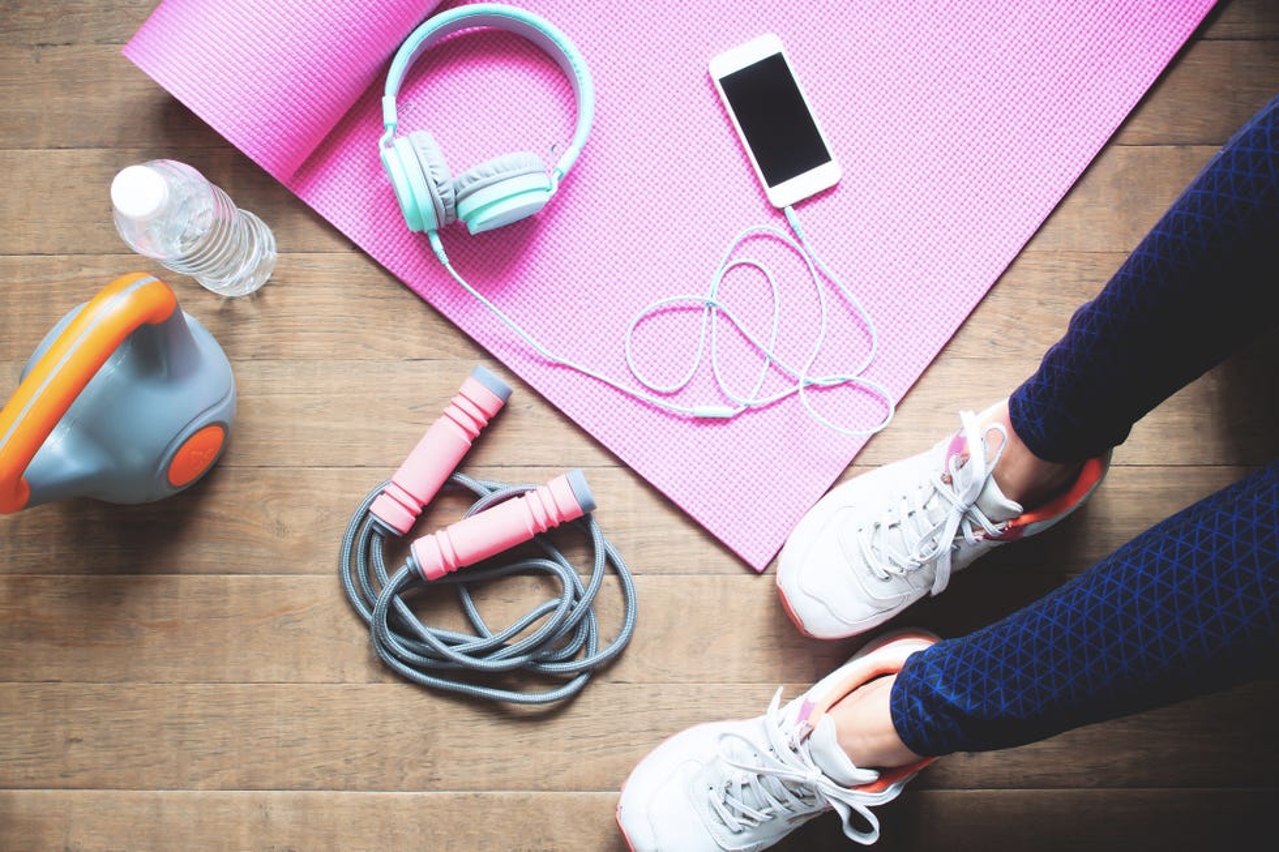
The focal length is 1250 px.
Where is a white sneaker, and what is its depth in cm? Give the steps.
Position in the image: (907, 531)
Edge pixels: (782, 596), (1108, 458)
Size in pixels = √((1108 − 782)² + (596 − 458)²) = 354 px
True size ≈ 24.9 cm
Depth = focal length × true size ÷ size in pixels = 1250 × 24.9 ÷ 354 = 87.9 cm
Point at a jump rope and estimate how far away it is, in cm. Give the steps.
Position in the image: (473, 544)
Edge pixels: (407, 458), (569, 696)
Size in pixels = √((569 − 407)² + (696 − 458)²) = 288 px
True size ≈ 20.5 cm
Depth = focal length × true size ÷ size in pixels = 1250 × 20.5 ÷ 288 = 89.0 cm
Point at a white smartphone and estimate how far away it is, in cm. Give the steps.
Position in the image: (774, 120)
Edge pixels: (739, 45), (809, 195)
Size in pixels = √((809 − 739)² + (195 − 45)²) = 166 px
True size ≈ 12.3 cm
Depth = focal length × true size ÷ size in pixels = 1250 × 12.3 ÷ 166 = 92.6 cm
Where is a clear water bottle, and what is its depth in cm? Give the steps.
Position in the image: (192, 227)
Edge pixels: (115, 178), (270, 275)
Size in pixels = √((270 − 115)² + (275 − 178)²) = 183 px
True size ≈ 12.8 cm
Depth = focal length × true size ÷ size in pixels = 1250 × 12.8 ÷ 183 = 87.4 cm
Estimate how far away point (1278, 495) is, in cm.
65.5
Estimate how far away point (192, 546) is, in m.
0.918
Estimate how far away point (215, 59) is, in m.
0.864
